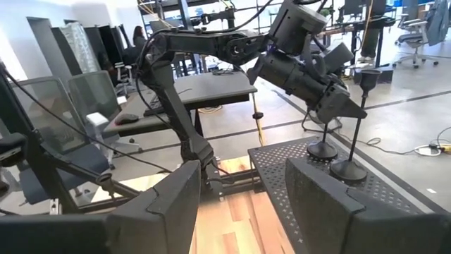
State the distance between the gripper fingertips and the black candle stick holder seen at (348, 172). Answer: 42.1 cm
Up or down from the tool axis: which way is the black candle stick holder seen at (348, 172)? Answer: down
